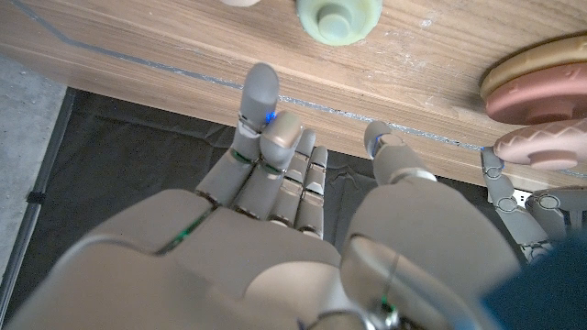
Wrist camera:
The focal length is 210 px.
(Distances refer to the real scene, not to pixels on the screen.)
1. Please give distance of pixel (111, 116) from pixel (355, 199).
about 69.4 centimeters
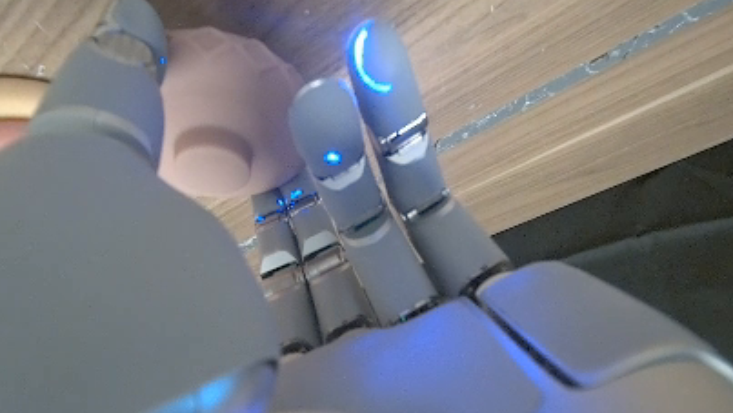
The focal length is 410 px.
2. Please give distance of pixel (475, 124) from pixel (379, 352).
about 25.3 centimeters
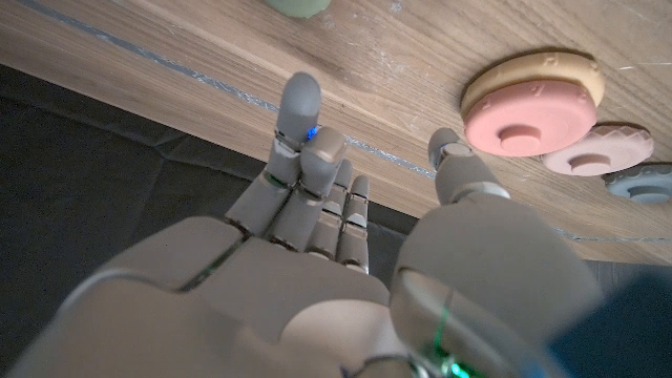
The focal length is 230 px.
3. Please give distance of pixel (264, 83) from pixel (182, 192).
about 33.6 centimeters
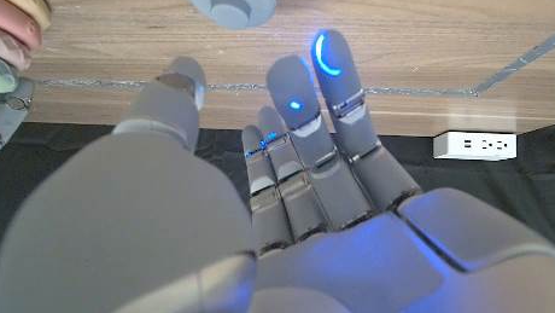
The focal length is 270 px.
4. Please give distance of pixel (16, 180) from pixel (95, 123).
about 22.2 centimeters
